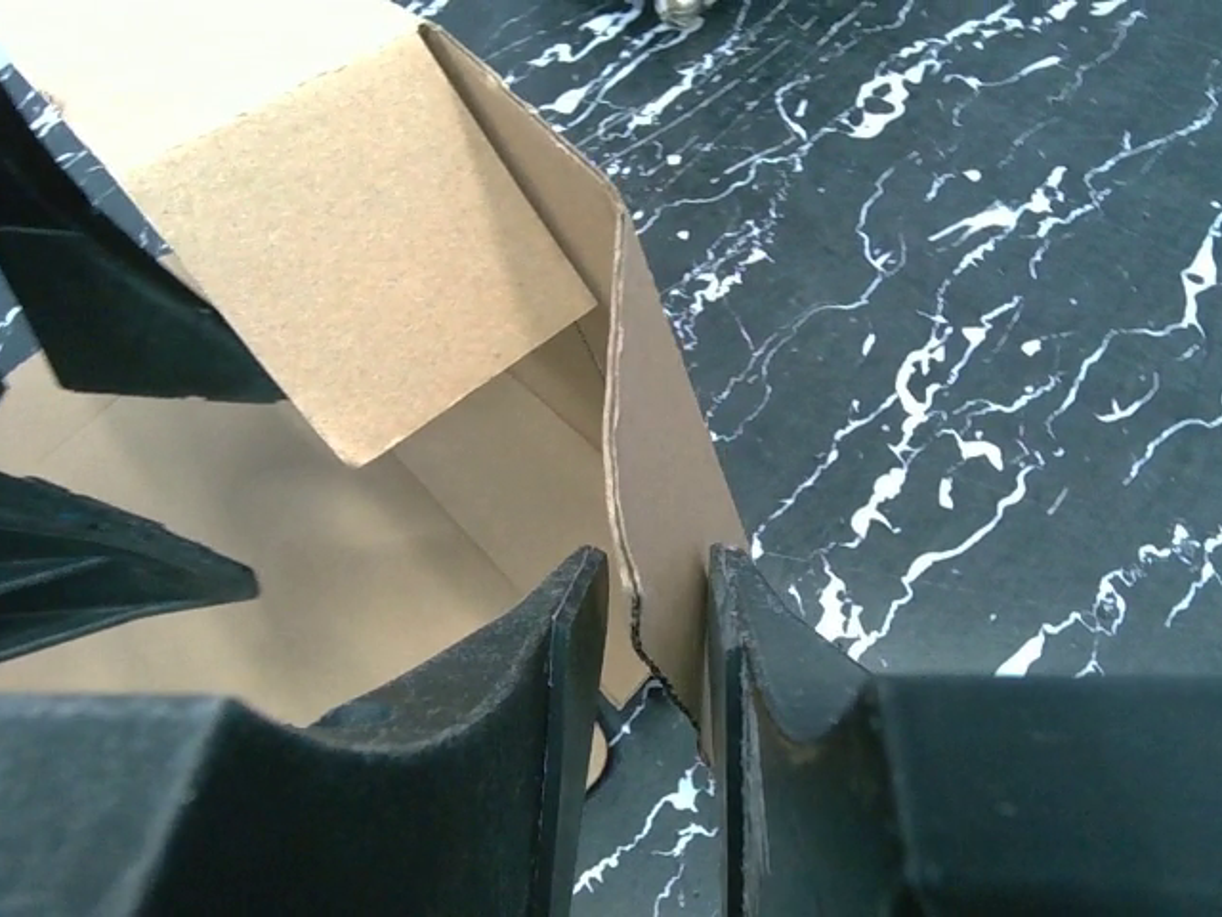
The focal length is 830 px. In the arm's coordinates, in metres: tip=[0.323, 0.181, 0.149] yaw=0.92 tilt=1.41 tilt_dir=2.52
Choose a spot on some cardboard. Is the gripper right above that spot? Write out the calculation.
Cardboard: at (398, 230)
Spot straight below the gripper: (651, 565)
Gap right in the picture ≈ -0.035 m
Gap up in the picture ≈ 0.048 m
Picture right, in the arm's axes = (cos(yaw), sin(yaw)) = (cos(0.92), sin(0.92)) = (0.606, 0.796)
Picture up, in the arm's axes = (-sin(yaw), cos(yaw)) = (-0.796, 0.606)
Move = gap right × picture right + gap up × picture up = -0.035 × (0.606, 0.796) + 0.048 × (-0.796, 0.606) = (-0.059, 0.001) m
Target = tip + move = (0.323, 0.181) + (-0.059, 0.001) = (0.264, 0.182) m
Distance to move = √((-0.059)² + 0.001²) = 0.059 m
Lined up (within 0.02 m)? 0.059 ≥ 0.02, so no
